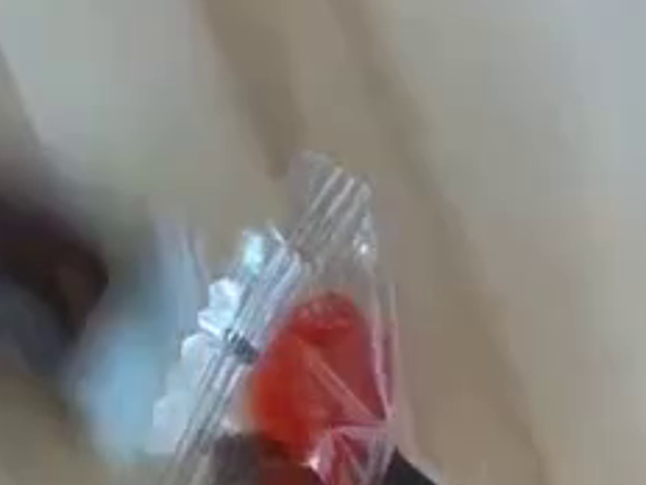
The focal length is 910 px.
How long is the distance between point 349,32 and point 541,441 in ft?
0.25

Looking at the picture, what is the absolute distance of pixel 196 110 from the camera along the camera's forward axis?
144mm

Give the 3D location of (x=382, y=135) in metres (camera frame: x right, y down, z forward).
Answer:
(0.009, -0.017, 0.149)

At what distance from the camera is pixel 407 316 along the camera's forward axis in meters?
0.15

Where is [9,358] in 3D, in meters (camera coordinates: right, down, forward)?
(-0.047, 0.017, 0.131)

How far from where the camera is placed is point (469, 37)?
15.1cm

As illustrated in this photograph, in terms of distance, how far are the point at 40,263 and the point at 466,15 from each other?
0.255ft

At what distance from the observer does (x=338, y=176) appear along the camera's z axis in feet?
0.49

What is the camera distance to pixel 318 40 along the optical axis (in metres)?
0.15

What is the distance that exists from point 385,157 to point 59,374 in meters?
0.06

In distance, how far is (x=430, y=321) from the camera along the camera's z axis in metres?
0.15

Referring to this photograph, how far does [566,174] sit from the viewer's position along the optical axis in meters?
0.15

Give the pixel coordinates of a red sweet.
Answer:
(316, 369)

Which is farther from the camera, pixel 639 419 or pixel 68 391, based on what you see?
pixel 639 419

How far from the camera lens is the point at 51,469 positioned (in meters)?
0.14

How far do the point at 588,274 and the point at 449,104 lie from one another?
0.04m
